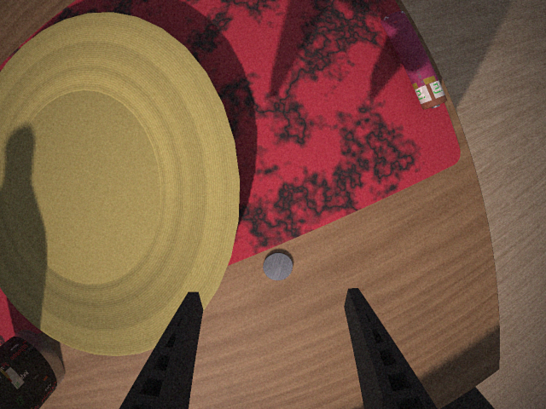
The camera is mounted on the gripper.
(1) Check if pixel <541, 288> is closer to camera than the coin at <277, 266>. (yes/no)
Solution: No.
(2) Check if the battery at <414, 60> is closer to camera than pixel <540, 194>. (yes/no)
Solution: Yes.
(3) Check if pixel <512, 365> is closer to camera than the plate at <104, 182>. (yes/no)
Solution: No.
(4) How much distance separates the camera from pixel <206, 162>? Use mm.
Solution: It's 153 mm away.
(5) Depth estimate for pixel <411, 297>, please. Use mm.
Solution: Estimated at 188 mm.
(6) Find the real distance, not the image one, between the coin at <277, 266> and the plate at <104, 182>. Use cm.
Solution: I get 12.5 cm.
